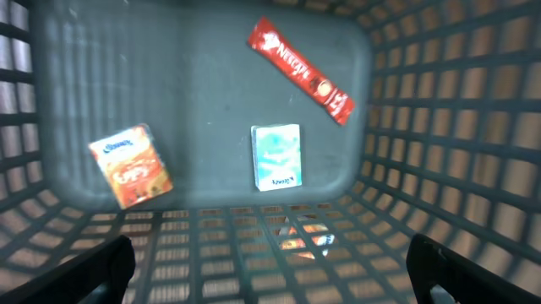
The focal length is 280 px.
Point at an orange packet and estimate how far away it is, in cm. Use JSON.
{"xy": [124, 153], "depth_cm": 26.6}
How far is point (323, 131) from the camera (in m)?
0.352
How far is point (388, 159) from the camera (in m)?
0.316
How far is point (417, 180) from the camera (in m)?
0.279
